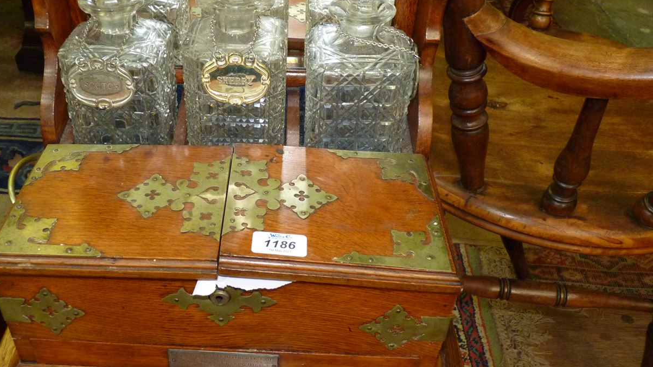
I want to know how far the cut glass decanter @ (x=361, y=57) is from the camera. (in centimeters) Looks like 83.0 centimeters.
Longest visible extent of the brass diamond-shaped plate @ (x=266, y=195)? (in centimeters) Estimated 9.1 centimeters.
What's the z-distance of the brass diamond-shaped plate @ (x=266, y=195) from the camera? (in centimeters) Roughly 79.8 centimeters.
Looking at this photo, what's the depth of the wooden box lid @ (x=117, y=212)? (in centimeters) Looks like 79.0 centimeters.
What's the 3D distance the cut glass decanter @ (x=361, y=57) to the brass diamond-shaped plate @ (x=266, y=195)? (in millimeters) It comes to 147 millimeters.
